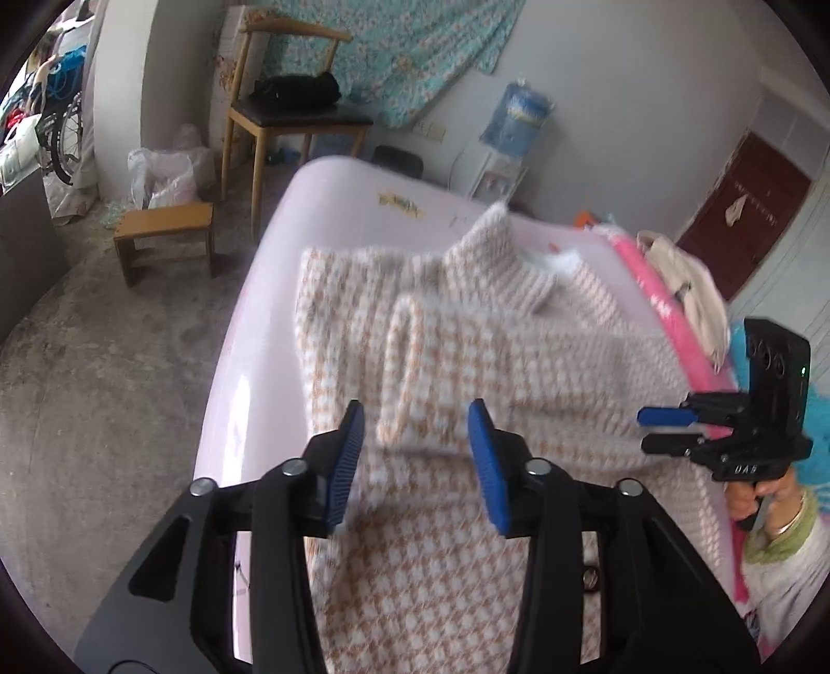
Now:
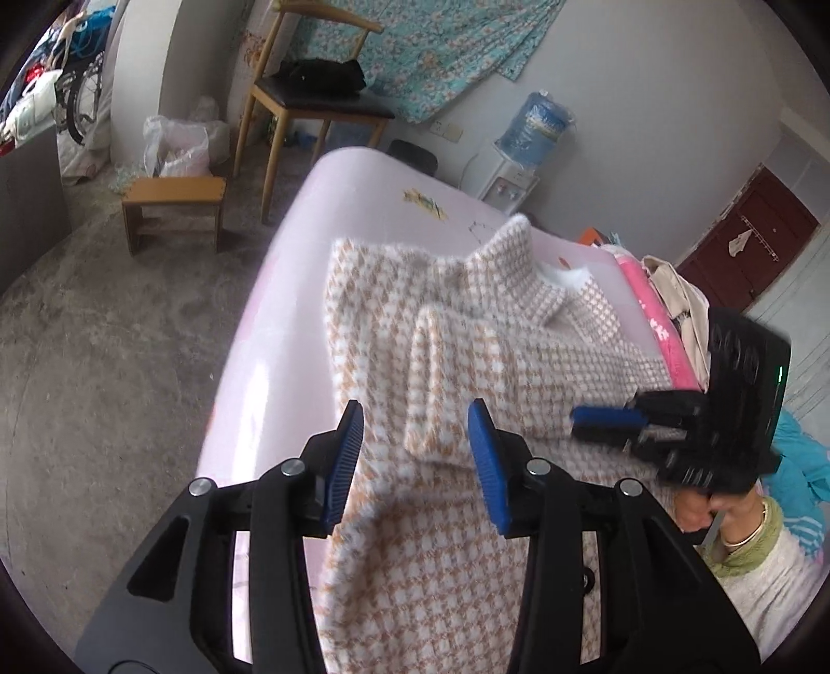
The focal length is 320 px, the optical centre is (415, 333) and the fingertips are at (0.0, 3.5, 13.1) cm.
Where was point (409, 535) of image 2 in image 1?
[393, 542]
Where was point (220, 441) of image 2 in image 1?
[211, 452]
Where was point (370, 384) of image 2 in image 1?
[339, 391]
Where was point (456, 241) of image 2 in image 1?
[435, 238]
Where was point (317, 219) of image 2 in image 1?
[290, 231]
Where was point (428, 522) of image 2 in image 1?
[413, 528]
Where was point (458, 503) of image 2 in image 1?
[445, 507]
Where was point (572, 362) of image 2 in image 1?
[566, 349]
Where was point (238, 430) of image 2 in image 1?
[225, 440]
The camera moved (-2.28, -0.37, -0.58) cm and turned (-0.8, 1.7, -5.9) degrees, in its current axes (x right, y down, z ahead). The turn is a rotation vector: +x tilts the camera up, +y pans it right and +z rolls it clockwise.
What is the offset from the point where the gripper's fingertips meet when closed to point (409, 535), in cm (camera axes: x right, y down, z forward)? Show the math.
Same point in image 1: (393, 542)
Lens distortion: too large to triangulate
Depth by eye ≈ 14.3 cm
Right of the camera ≈ -0.3 cm
Down from the camera ≈ 10.6 cm
From the fingertips = (right, down, depth) − fingertips = (-0.3, 10.6, 14.3) − (0.0, 3.5, 13.1) = (-0.3, 7.1, 1.2) cm
Between the fingers? no
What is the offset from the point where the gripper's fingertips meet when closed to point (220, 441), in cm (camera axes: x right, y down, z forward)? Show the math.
Same point in image 1: (211, 452)
Lens distortion: too large to triangulate
Depth by eye ≈ 15.2 cm
Right of the camera ≈ -11.3 cm
Down from the camera ≈ 6.3 cm
From the fingertips = (right, down, depth) − fingertips = (-11.3, 6.3, 15.2) − (0.0, 3.5, 13.1) = (-11.3, 2.8, 2.1) cm
Between the fingers? no
